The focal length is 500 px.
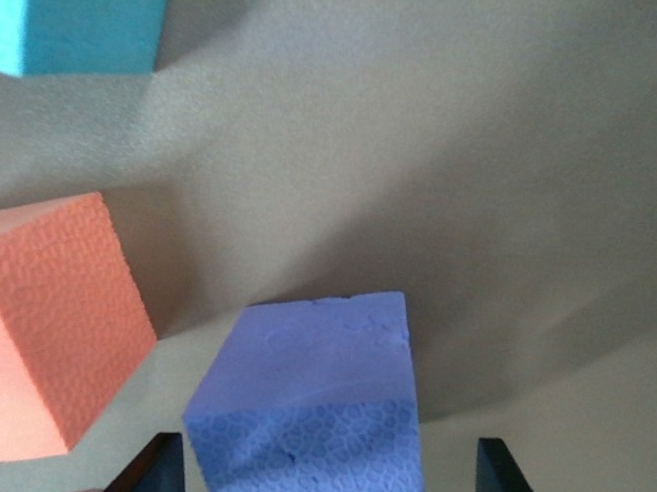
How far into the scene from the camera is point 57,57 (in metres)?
0.108

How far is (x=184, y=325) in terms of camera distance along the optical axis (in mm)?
184

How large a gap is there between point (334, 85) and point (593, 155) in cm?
8.1

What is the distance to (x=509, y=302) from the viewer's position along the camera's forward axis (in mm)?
167

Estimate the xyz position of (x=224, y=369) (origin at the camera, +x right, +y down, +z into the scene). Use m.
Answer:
(-0.029, 0.035, 0.142)

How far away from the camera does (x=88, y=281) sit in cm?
15.6

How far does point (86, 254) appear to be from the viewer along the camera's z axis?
0.158m

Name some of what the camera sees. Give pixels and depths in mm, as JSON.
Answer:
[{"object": "orange block", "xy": [36, 334], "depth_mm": 131}, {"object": "blue block", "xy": [62, 12], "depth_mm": 105}]

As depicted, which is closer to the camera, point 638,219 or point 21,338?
point 21,338

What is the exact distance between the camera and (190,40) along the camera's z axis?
5.95 inches

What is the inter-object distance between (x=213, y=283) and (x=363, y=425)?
0.267ft

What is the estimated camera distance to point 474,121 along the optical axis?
14.9 centimetres

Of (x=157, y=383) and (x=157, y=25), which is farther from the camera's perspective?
(x=157, y=383)

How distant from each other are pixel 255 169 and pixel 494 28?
81 mm

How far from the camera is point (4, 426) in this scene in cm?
13.1

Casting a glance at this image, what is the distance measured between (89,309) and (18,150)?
0.193 feet

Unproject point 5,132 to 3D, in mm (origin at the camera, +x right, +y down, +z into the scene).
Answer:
(-102, -36, 167)

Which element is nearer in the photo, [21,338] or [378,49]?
[21,338]
